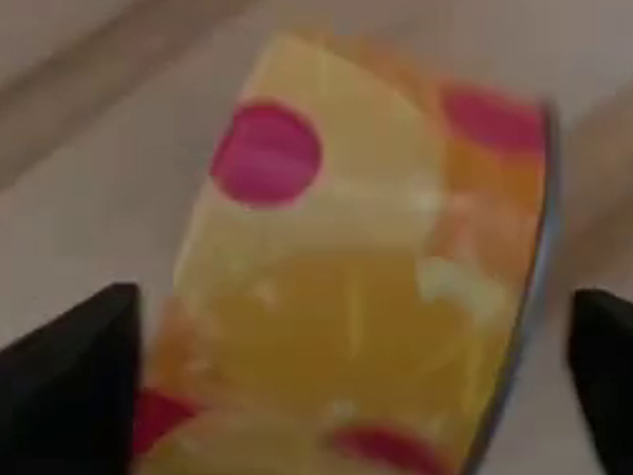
What's the depth of the yellow can at [350, 333] in this frame? Reply in plain English.
The camera is 81 millimetres from the yellow can at [350, 333].
What depth does the camera see the spot at [227, 252] at? Reply in plain English.
82 millimetres or so.
Which lies at a shorter distance from the camera: the spot at [59, 380] or the spot at [440, 13]? Reply in plain English.
Looks like the spot at [59, 380].
Which has the lower depth value, the spot at [460, 287] or the spot at [21, 232]? Reply in plain English.
The spot at [460, 287] is nearer the lens.
distance from camera to the spot at [390, 257]? Reply in plain English.
Estimated at 79 millimetres.
What's the depth of the spot at [189, 131] in this frame? Reply in plain English.
Close to 125 millimetres.
How far are the yellow can at [350, 333] and the spot at [227, 252] from each other? Reply in plain English.
~15 millimetres
What's the distance between the spot at [59, 380] and the spot at [390, 257]? Reply in plain English.
The distance is about 34 millimetres.
